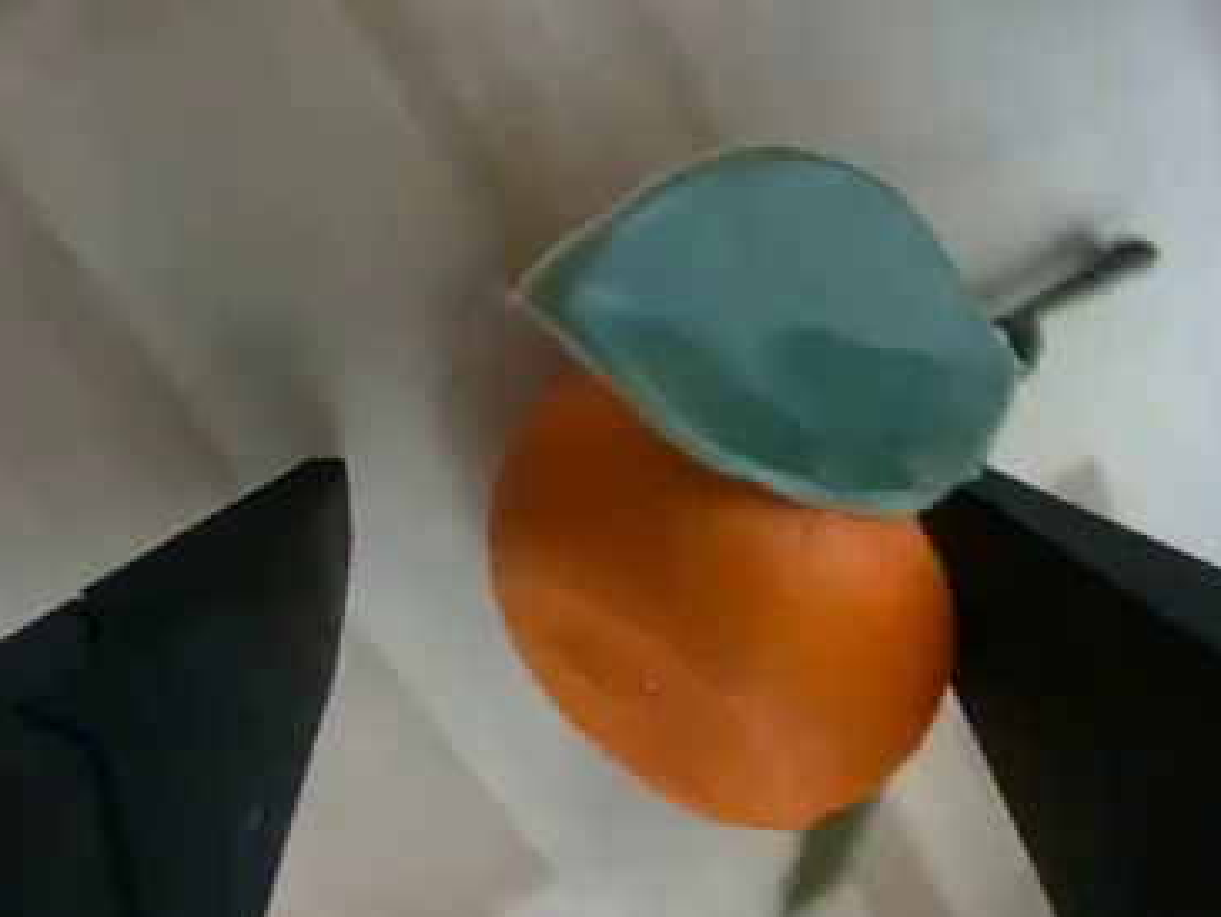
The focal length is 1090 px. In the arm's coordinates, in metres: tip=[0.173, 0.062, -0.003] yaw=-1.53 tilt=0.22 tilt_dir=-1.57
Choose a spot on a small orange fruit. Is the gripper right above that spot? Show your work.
Small orange fruit: at (710, 607)
Where the gripper would land: (660, 517)
Offset right in the picture ~ -0.004 m
Offset up in the picture ~ 0.005 m, after correcting for the viewing angle (in raw pixels, the point is below the landing spot)
Picture right, in the arm's axes = (cos(yaw), sin(yaw)) = (cos(-1.53), sin(-1.53)) = (0.041, -0.999)
Picture up, in the arm's axes = (-sin(yaw), cos(yaw)) = (0.999, 0.041)
Move = offset right * picture right + offset up * picture up = -0.004 * (0.041, -0.999) + 0.005 * (0.999, 0.041) = (0.005, 0.004) m
New position = tip + move = (0.173, 0.062) + (0.005, 0.004) = (0.178, 0.066) m
Length of the move = sqrt(0.005**2 + 0.004**2) = 0.006 m
Lined up (within 0.02 m)? 0.006 < 0.02, so yes
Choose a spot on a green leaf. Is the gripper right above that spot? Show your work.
Green leaf: at (777, 353)
Where the gripper would land: (660, 517)
Offset right in the picture ~ 0.002 m
Offset up in the picture ~ 0.025 m
Picture right, in the arm's axes = (cos(yaw), sin(yaw)) = (cos(-1.53), sin(-1.53)) = (0.041, -0.999)
Picture up, in the arm's axes = (-sin(yaw), cos(yaw)) = (0.999, 0.041)
Move = offset right * picture right + offset up * picture up = 0.002 * (0.041, -0.999) + 0.025 * (0.999, 0.041) = (0.025, -0.001) m
New position = tip + move = (0.173, 0.062) + (0.025, -0.001) = (0.198, 0.061) m
Length of the move = sqrt(0.025**2 + (-0.001)**2) = 0.025 m
Lined up (within 0.02 m)? 0.025 >= 0.02, so no
